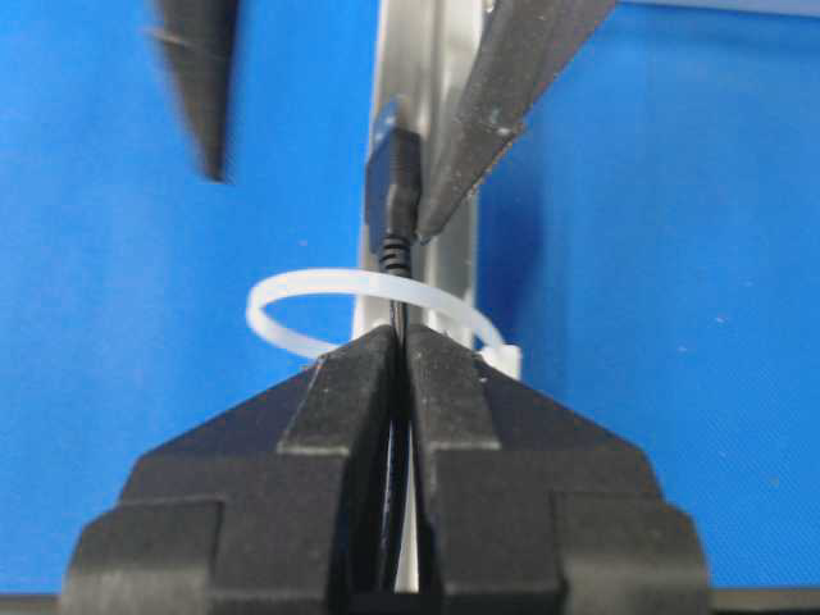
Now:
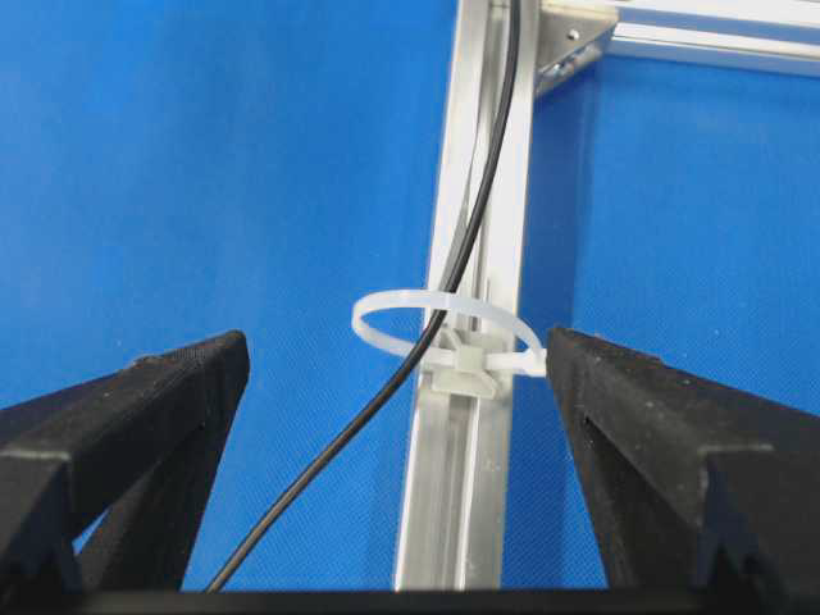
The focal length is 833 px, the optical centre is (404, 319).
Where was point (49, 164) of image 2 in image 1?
out of view
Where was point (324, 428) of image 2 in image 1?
hidden
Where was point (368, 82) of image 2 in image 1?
[290, 42]
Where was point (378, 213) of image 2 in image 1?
[304, 193]
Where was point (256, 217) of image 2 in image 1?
[156, 203]
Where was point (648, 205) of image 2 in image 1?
[629, 172]
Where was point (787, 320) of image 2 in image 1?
[803, 302]
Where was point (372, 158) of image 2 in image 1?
[296, 129]
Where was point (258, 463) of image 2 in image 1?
hidden
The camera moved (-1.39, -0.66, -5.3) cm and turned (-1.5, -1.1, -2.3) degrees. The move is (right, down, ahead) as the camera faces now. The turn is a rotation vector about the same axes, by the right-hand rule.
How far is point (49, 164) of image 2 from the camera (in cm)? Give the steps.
In image 1: out of view, so can't triangulate
Depth by eye ≈ 30.5 cm
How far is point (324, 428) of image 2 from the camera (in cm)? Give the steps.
In image 1: hidden, so can't triangulate
Depth by eye ≈ 27.2 cm
